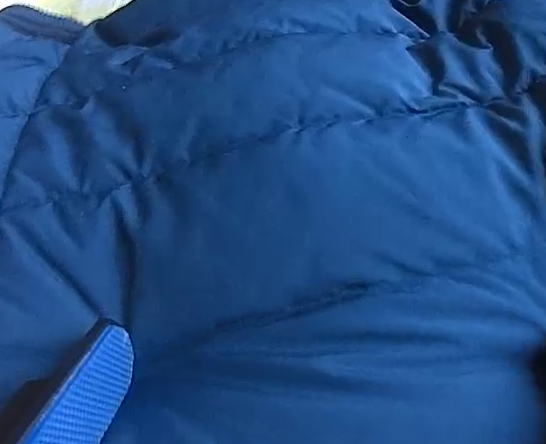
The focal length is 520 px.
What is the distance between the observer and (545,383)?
0.10m

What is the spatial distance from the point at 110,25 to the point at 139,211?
111 millimetres

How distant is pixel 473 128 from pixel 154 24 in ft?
0.43

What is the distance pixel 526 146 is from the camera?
0.425 feet

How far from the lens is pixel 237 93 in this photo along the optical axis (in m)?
0.15

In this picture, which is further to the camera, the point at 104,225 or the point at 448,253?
the point at 104,225

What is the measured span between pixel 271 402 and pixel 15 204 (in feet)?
0.32

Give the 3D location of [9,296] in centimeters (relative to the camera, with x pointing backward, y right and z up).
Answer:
(-13.2, -7.3, -2.1)

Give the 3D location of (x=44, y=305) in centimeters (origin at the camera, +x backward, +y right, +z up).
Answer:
(-12.9, -6.1, -2.3)

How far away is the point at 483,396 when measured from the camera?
103mm

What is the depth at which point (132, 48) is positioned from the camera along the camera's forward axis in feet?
0.62

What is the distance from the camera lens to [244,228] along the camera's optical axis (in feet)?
0.42

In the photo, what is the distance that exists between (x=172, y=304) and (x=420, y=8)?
0.13 meters

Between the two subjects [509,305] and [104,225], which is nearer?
[509,305]

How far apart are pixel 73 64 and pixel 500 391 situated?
0.608ft

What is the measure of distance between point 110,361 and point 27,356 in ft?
0.09

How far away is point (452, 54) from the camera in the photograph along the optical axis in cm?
15.1

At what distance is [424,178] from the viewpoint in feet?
0.42

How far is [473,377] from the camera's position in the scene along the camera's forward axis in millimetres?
105

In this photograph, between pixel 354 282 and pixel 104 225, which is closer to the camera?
pixel 354 282

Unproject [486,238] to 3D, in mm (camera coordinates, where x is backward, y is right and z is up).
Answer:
(-120, 51, -5)
